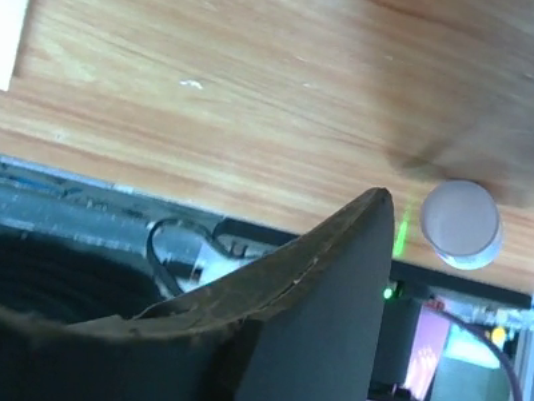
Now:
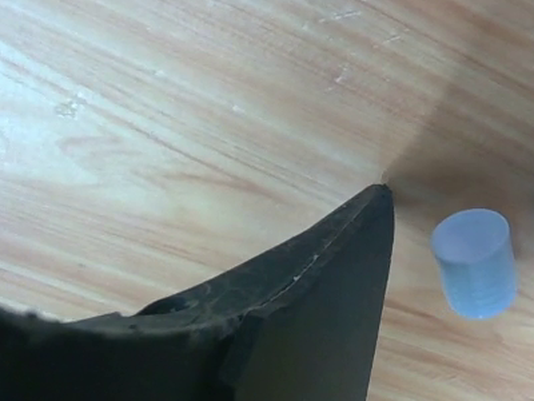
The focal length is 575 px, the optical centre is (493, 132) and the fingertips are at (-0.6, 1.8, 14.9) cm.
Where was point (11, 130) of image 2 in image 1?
[126, 81]
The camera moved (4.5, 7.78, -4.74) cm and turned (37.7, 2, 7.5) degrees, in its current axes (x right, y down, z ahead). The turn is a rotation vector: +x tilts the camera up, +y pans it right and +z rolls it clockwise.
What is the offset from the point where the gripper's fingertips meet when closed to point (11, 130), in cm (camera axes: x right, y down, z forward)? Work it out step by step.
Same point in image 1: (126, 81)
Lens distortion: small
With the camera's turn undone = (126, 81) rotated by (-37.7, -2, -7.5) degrees = (35, 574)
Disparity in y = 574 - 130 = 444 px
Pixels from centre = 574 - 132 = 442 px
Depth = (focal length * move down - pixels from centre * move ahead) / disparity = (575 * 7.78 - 442 * (-4.74)) / 444 = (4473.5 - (-2095.08)) / 444 = 6568.58 / 444 = 14.8 cm
Right of the camera ≈ -12.6 cm
Down from the camera ≈ -0.1 cm
From the fingertips = (right, down, depth) - fingertips = (-12.6, -0.1, 14.8) - (-0.6, 1.8, 14.9) = (-12.0, -1.9, -0.1) cm
If I closed now, would that point be between the fingertips? no
